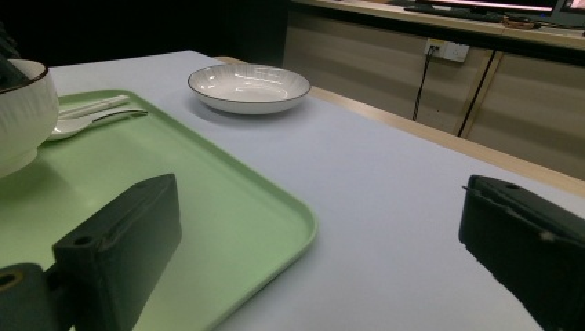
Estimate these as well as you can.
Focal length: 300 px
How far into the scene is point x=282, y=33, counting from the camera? around 1239 mm
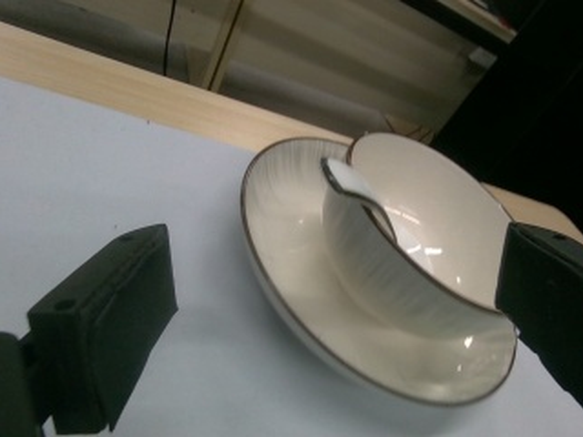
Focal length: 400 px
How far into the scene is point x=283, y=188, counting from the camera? around 248 mm
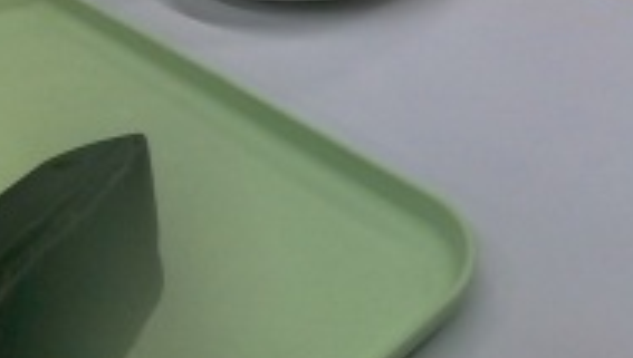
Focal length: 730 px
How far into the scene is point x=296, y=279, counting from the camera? around 237 mm
